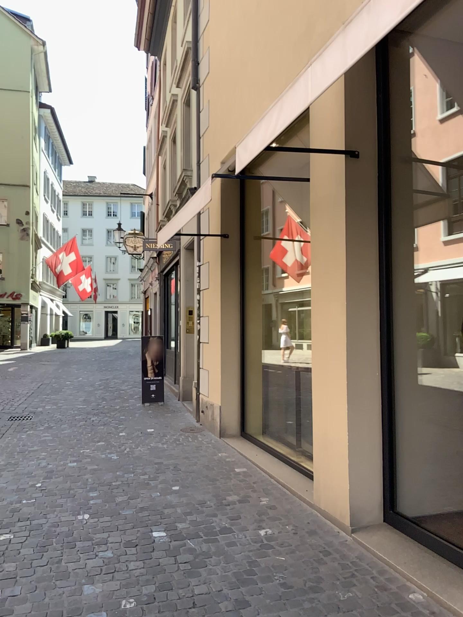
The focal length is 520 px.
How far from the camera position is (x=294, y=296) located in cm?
424

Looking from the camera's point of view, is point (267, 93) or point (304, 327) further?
point (267, 93)

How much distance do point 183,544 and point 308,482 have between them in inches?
50.4

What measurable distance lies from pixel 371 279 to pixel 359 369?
24.4 inches

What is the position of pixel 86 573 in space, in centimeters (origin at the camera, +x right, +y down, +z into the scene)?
(-85, 156, 301)

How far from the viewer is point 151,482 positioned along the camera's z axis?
4613mm

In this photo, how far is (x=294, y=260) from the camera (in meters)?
4.19

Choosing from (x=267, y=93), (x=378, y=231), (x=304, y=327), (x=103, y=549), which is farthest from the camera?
(x=267, y=93)

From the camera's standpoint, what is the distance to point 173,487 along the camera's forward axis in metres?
4.47

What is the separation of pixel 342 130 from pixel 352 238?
0.79 metres

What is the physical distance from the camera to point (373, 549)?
3146 millimetres

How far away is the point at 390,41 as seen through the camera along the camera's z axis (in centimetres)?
362

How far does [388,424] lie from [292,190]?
6.52ft

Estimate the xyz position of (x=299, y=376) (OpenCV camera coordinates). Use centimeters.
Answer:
(58, 60, 449)

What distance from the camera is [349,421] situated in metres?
3.50

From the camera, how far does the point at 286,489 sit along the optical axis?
4.31 meters

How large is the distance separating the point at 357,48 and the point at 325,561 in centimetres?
277

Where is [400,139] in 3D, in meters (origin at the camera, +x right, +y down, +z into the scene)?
(1.21, -1.21, 3.74)

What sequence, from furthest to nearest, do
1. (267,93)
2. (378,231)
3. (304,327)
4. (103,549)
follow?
1. (267,93)
2. (304,327)
3. (378,231)
4. (103,549)

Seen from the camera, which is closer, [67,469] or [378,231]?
[378,231]

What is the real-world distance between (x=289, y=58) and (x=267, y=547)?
400 centimetres

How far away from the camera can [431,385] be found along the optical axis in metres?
3.72
